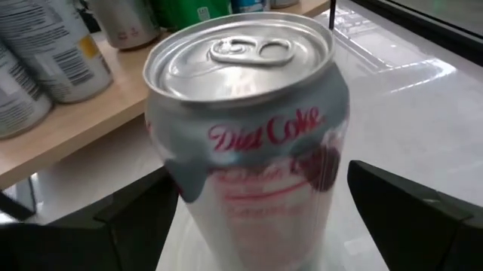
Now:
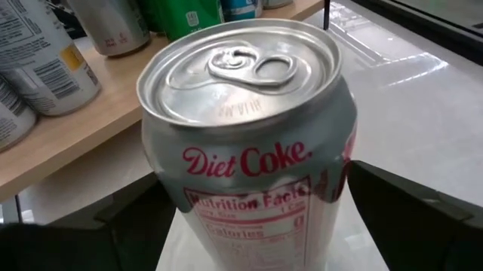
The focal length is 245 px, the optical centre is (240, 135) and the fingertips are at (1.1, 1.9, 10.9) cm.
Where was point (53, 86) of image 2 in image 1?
[69, 73]
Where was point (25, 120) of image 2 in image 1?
[42, 105]
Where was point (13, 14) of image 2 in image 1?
[38, 2]
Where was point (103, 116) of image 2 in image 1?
[114, 104]
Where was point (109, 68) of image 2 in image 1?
[121, 60]
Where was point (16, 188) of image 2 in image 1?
[31, 170]
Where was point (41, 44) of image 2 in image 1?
[61, 32]
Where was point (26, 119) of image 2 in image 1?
[42, 104]
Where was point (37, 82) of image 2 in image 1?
[55, 69]
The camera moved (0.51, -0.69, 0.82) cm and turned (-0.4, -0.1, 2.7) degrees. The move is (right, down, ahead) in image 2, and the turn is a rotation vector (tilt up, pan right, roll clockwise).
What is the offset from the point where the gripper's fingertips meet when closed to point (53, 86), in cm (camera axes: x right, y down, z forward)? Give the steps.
Same point in image 1: (69, 73)
Lens distortion: small
With the camera's turn undone = (69, 73) rotated by (0.4, 0.1, -2.7) degrees = (67, 79)
Shift in x = 67 - 53 = 14 px
Pixels from centre = 67 - 240 = -173 px
Depth = (focal length * move right - pixels from centre * move ahead) / shift = (245 * 0.51 - (-173) * 0.82) / 14 = (124.95 - (-141.86)) / 14 = 266.81 / 14 = 19.1 cm
Right of the camera ~ -14.8 cm
Down from the camera ~ -3.9 cm
Offset = (right, down, depth) - fingertips = (-14.8, -3.9, 19.1) - (1.1, 1.9, 10.9) = (-15.9, -5.8, 8.2) cm
Would closing now pinch that exact spot? no
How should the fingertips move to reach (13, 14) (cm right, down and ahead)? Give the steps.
Same point in image 1: (38, 2)
Lens distortion: small
With the camera's turn undone = (38, 2) rotated by (0.4, 0.1, -2.7) degrees = (32, 10)
Shift in x = 32 - 13 = 19 px
Pixels from centre = 32 - 240 = -208 px
Depth = (focal length * move right - pixels from centre * move ahead) / shift = (245 * 0.51 - (-208) * 0.82) / 19 = (124.95 - (-170.56)) / 19 = 295.51 / 19 = 15.6 cm
Right of the camera ~ -14.6 cm
Down from the camera ~ -7.8 cm
Offset = (right, down, depth) - fingertips = (-14.6, -7.8, 15.6) - (1.1, 1.9, 10.9) = (-15.7, -9.7, 4.7) cm
Would closing now pinch that exact spot? no
